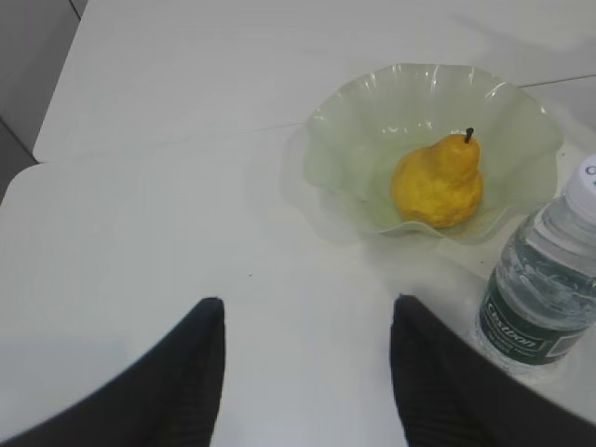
* **the surface at (412,113) z distance from camera:** 48 cm.
* **lens-to-surface at (415,264) distance:** 38 cm.
* **point-to-point distance the surface at (370,399)–the surface at (412,113):** 29 cm.
